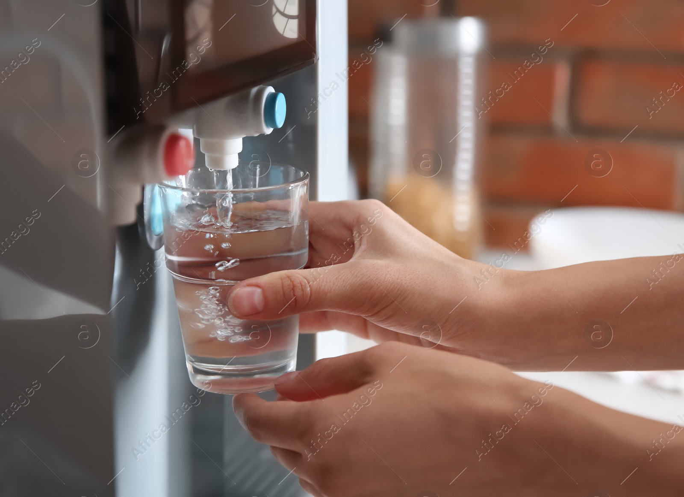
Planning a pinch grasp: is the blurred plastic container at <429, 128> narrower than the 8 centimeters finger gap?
Nope.
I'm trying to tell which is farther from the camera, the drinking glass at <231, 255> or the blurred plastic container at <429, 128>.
The blurred plastic container.
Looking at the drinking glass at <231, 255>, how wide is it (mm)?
65 millimeters.
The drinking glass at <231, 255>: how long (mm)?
110 millimeters.
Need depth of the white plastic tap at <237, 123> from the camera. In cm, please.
46.9 centimeters.
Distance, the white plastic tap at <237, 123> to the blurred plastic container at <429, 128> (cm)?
50.4 centimeters.
